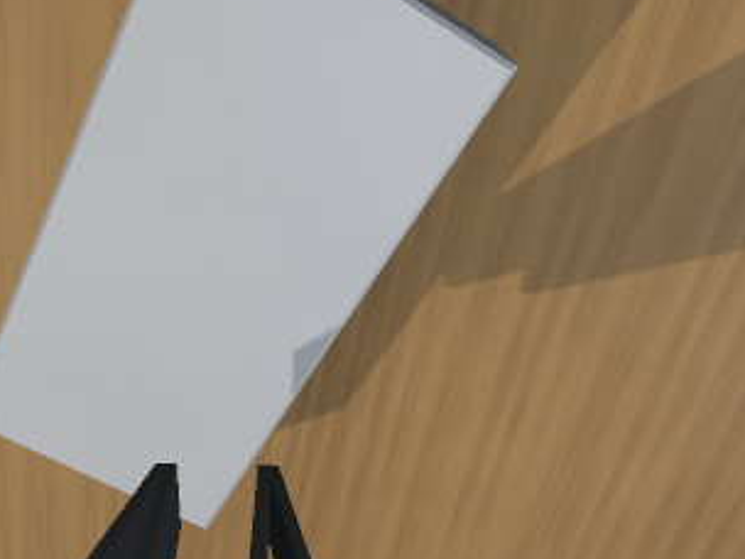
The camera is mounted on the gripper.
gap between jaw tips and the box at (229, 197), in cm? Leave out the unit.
4.2
